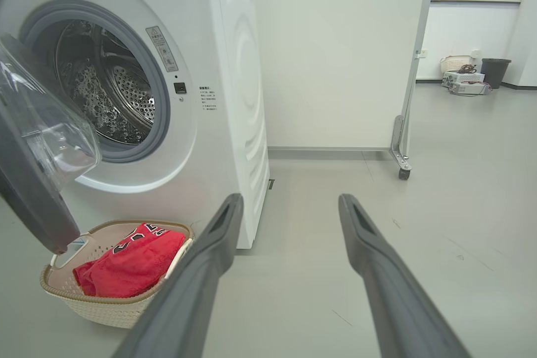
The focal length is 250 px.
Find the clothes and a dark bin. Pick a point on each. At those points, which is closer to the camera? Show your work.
Clothes: pixel (132, 264), depth ~ 50.3 cm
Dark bin: pixel (495, 72), depth ~ 242.9 cm
Compare the depths: 50.3 < 242.9
Closer to the camera: clothes
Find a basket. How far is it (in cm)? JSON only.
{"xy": [108, 313], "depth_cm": 49.3}
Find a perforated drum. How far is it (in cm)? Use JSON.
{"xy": [112, 99], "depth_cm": 58.5}
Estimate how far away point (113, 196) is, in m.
0.623
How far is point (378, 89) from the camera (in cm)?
99.2
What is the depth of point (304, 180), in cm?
104.4
